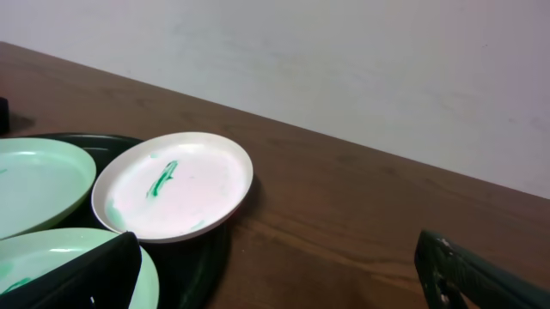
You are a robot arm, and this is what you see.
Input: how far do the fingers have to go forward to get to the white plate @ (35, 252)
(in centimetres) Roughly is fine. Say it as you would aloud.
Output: twelve centimetres
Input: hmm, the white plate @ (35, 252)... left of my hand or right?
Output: left
